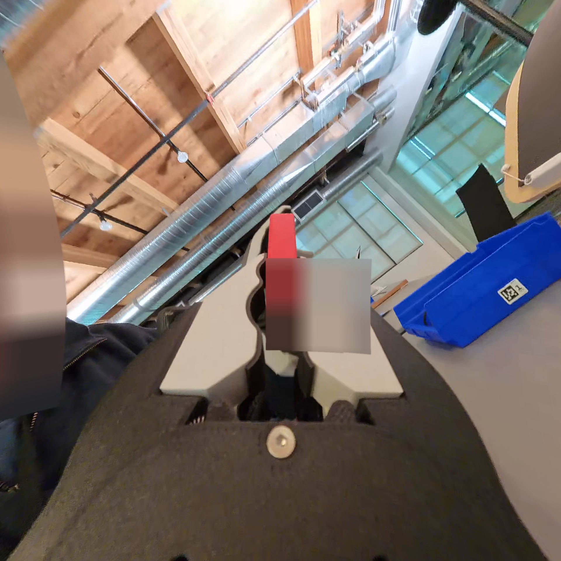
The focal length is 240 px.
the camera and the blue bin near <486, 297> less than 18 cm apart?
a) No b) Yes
a
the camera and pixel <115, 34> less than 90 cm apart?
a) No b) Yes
a
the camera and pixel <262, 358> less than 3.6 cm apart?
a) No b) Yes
a
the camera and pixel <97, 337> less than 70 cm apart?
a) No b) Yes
b
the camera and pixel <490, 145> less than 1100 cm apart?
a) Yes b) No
a
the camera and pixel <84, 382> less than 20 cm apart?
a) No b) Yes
a
